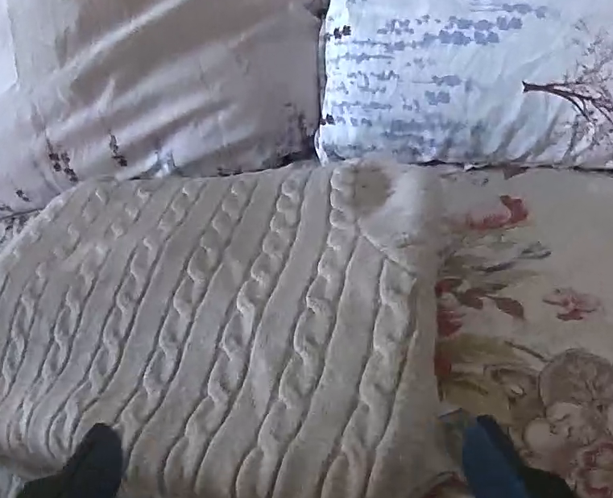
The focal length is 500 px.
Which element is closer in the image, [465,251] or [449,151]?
[465,251]

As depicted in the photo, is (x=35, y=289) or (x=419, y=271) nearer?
(x=419, y=271)

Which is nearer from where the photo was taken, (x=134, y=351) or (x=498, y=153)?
(x=134, y=351)

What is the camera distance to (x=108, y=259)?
0.228 m

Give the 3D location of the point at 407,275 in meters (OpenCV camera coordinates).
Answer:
(0.037, 0.010, 0.180)

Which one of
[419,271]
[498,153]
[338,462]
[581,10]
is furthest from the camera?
[498,153]

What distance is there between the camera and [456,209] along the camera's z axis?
0.300 meters

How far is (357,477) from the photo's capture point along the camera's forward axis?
124mm

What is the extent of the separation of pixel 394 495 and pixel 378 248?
0.337 ft

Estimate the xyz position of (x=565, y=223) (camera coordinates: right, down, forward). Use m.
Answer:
(0.154, -0.018, 0.270)

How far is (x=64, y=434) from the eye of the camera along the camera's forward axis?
158 mm

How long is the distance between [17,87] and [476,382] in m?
0.399

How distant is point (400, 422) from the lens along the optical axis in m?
0.134

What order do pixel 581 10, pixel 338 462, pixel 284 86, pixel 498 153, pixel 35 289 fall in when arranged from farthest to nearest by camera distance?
pixel 284 86 → pixel 498 153 → pixel 581 10 → pixel 35 289 → pixel 338 462

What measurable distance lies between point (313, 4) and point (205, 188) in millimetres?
188

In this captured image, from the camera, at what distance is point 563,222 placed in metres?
0.270

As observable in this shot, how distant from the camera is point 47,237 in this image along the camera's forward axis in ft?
0.837

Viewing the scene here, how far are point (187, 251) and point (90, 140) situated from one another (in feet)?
0.724

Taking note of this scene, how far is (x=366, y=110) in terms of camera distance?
33.6 centimetres

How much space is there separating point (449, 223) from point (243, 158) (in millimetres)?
174

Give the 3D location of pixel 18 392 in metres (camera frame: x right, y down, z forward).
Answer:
(-0.124, 0.059, 0.181)

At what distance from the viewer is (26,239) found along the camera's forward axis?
25.6 centimetres

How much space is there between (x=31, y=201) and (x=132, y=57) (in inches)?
7.09
